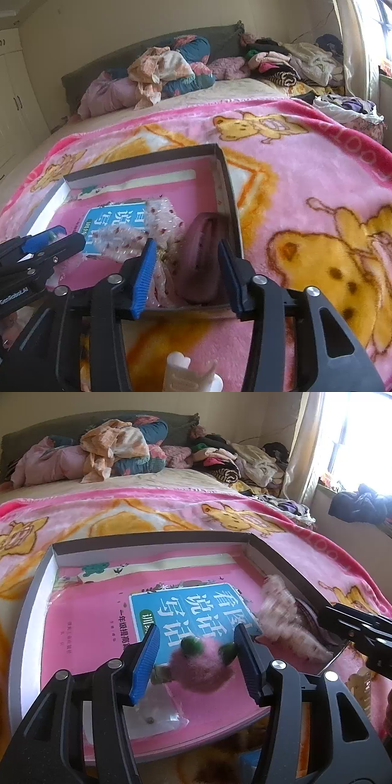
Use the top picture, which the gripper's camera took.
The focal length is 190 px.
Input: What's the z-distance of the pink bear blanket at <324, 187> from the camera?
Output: 0.202 meters
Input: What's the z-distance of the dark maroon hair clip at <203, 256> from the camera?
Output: 0.142 meters
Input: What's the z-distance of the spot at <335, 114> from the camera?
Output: 0.828 meters
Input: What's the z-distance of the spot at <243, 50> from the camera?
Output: 1.341 meters
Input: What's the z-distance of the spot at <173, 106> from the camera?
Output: 0.770 meters
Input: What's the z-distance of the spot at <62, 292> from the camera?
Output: 0.058 meters
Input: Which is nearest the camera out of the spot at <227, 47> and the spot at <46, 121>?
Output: the spot at <227, 47>
